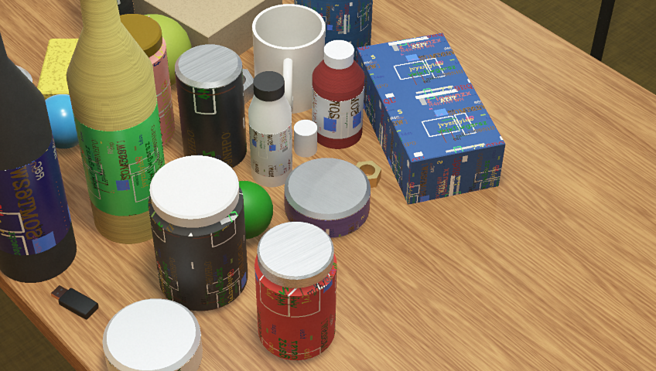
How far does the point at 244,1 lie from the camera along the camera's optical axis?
132.1 cm

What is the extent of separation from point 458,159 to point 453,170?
0.048 ft

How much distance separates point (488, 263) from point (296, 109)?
285 millimetres

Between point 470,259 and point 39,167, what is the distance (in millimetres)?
413

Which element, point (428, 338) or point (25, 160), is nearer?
point (25, 160)

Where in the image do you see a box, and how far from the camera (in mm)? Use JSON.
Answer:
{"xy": [429, 119], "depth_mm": 1177}

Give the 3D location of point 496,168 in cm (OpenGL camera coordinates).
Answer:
(16.9, 1.7, -117.5)

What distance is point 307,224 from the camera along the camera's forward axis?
3.283ft

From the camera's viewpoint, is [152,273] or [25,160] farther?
[152,273]

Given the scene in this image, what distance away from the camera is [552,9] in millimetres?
2879

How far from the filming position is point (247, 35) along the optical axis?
4.369ft

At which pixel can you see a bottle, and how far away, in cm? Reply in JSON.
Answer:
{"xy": [338, 97], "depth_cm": 118.1}

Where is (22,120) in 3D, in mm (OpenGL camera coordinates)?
(-254, 54, -973)

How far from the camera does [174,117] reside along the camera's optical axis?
1.266 m

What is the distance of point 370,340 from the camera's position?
1.060 meters

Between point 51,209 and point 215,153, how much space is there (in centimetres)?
19.5

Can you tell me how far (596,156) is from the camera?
1.230 meters

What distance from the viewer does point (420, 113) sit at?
1.183 metres

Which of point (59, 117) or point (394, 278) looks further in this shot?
point (59, 117)
